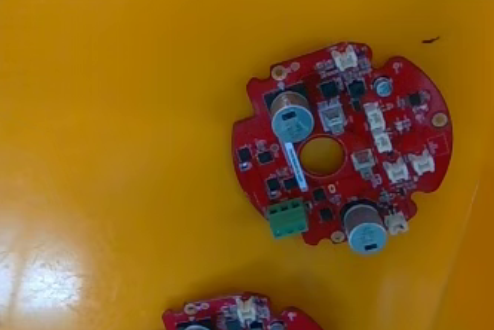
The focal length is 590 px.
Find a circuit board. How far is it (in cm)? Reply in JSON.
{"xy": [392, 133], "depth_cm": 24.0}
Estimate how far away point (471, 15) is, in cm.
24.0
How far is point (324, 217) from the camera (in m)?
0.26
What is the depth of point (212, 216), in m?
0.26
